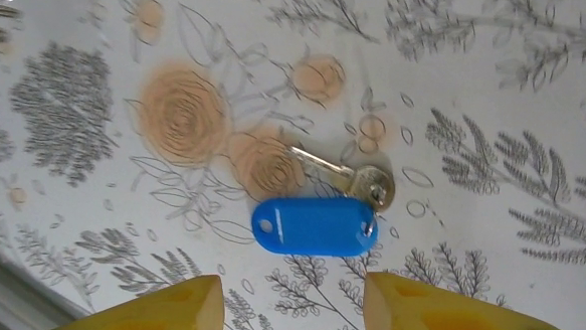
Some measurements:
Prompt: find the forward offset of the blue key from the fingertips along the gripper's axis
(in millimeters) Leave out the unit.
Response: 46

Prompt: Where does the blue key sit, left or right, with respect to the gripper?
Response: right

